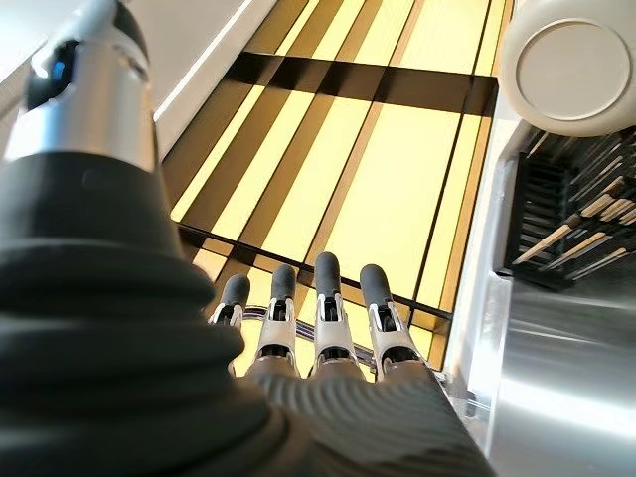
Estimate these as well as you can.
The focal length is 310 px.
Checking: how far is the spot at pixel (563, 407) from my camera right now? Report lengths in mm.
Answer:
Roughly 340 mm.
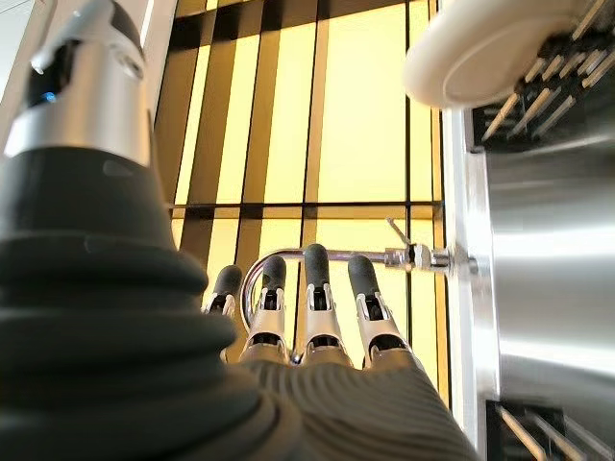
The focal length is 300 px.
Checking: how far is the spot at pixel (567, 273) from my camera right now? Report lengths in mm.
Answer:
Roughly 385 mm.
